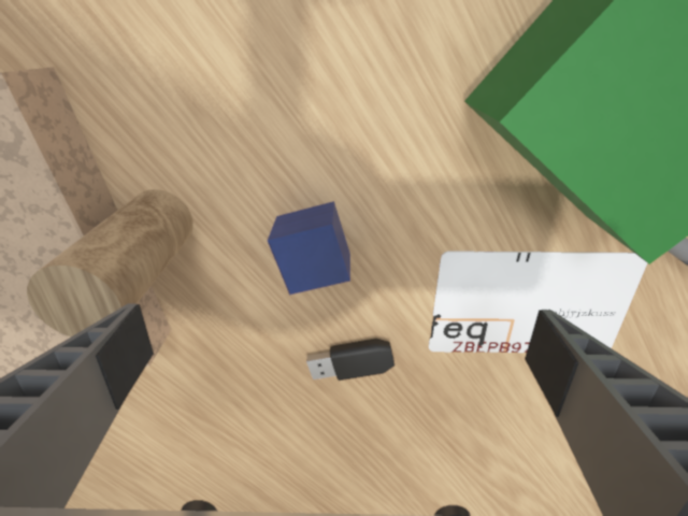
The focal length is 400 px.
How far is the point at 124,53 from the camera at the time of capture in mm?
132

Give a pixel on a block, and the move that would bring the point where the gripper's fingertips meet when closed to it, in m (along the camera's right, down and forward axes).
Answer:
(602, 113), offset (0.069, -0.058, -0.006)

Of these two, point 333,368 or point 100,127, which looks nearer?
point 100,127

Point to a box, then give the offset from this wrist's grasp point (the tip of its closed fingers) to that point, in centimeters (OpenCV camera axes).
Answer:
[45,208], offset (-9.6, -3.7, 2.2)

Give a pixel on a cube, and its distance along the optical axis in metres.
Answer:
[311, 248], 0.140 metres

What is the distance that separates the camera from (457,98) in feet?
0.454

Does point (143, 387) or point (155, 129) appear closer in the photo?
point (155, 129)

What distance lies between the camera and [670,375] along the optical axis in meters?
0.200

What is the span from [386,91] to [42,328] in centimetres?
15.8

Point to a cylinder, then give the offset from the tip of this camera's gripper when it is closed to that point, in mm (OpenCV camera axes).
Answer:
(111,262), offset (-63, -19, 2)

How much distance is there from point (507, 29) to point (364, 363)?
5.57 inches

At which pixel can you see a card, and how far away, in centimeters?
[525,284], 17.3 centimeters

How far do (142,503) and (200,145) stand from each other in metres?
0.239

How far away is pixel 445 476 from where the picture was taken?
24.1cm

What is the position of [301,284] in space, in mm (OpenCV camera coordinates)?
(-16, 10, 147)

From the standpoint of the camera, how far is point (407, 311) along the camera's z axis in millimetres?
182

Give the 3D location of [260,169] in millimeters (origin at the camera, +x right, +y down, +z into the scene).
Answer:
(-31, -33, 151)

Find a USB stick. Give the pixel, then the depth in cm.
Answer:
[353, 360], 18.6 cm

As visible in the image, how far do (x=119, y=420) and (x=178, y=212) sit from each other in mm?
139

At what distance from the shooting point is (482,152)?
0.147 m

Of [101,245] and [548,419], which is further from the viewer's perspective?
[548,419]

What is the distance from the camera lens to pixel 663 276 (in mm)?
172

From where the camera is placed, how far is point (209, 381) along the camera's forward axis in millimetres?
204
